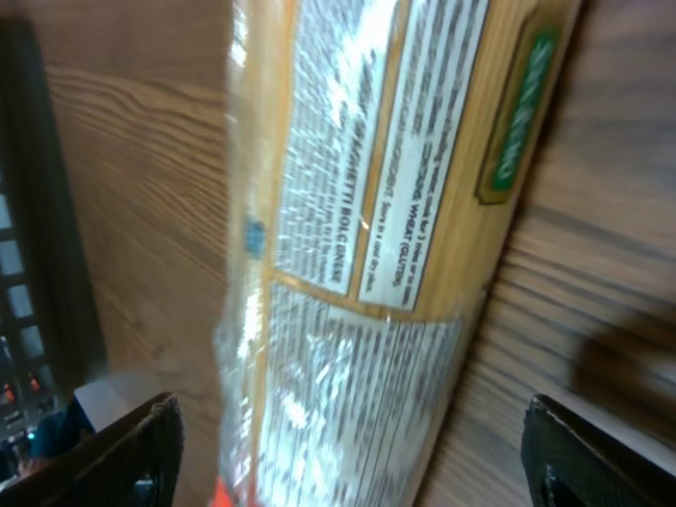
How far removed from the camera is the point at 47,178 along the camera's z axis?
383 millimetres

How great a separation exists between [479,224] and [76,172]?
0.341m

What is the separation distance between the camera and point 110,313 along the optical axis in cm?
36.1

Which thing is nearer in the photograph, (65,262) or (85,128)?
(85,128)

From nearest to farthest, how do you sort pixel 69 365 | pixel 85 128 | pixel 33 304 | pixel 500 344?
pixel 500 344
pixel 85 128
pixel 33 304
pixel 69 365

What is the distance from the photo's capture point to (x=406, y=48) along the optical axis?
0.246 feet

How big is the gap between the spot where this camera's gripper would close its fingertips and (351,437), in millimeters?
23

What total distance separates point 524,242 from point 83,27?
11.10 inches

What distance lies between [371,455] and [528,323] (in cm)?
5.2

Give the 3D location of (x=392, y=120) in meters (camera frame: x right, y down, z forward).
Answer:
(0.010, -0.023, 0.080)

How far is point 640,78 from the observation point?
78 millimetres

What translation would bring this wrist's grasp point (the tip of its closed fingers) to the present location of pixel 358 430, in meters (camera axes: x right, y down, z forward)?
(0.003, 0.009, 0.018)

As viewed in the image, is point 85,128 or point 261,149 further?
point 85,128

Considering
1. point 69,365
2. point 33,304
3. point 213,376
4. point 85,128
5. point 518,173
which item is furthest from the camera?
point 69,365

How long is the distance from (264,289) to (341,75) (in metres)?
0.052

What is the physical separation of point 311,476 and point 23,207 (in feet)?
1.179

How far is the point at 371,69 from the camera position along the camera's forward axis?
7.8 cm

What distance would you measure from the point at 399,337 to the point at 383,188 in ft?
0.112

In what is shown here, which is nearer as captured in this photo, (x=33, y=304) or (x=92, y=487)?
(x=92, y=487)

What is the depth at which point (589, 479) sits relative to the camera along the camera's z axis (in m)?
0.069

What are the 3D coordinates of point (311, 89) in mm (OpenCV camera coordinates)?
(-5, -30, 85)

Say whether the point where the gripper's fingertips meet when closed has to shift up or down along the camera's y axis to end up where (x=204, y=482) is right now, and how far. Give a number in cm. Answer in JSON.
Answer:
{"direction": "down", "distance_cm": 10.9}

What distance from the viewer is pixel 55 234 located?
1.289ft

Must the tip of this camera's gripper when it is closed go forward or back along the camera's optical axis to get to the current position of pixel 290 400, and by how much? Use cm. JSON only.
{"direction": "forward", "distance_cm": 2.1}

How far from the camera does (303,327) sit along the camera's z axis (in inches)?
4.11

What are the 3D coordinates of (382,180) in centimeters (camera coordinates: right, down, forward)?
(0.8, -1.3, 8.5)

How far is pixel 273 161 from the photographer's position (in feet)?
0.313
